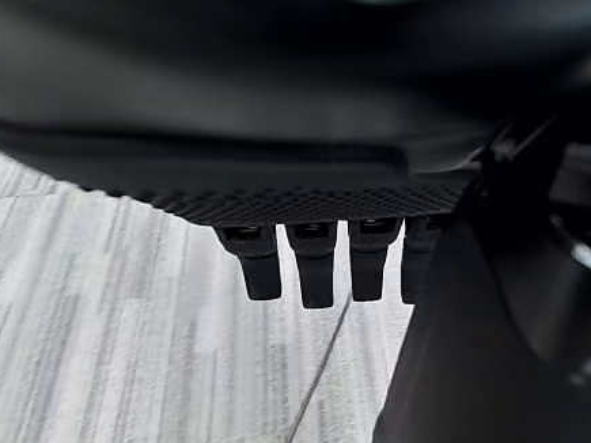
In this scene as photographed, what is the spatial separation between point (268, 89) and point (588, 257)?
44 millimetres

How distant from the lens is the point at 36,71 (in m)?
0.06

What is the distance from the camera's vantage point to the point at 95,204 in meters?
0.96

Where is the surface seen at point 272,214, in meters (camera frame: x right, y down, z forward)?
(-0.004, -0.001, 0.084)

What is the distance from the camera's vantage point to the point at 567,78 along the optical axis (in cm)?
4.7

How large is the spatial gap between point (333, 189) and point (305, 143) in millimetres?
13

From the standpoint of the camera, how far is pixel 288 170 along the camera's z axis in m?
0.06

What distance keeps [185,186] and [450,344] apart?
50mm

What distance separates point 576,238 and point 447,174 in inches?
0.86

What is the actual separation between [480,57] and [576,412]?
0.146 feet

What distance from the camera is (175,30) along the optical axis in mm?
54

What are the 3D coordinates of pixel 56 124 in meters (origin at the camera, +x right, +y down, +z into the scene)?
(-0.033, -0.013, 0.063)

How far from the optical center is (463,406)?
5.7 cm

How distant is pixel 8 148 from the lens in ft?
0.23

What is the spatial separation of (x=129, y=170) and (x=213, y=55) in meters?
0.03

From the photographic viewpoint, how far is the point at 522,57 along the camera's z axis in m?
0.05

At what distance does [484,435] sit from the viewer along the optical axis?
0.06 m

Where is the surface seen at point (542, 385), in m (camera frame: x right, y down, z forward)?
(0.031, 0.021, 0.047)
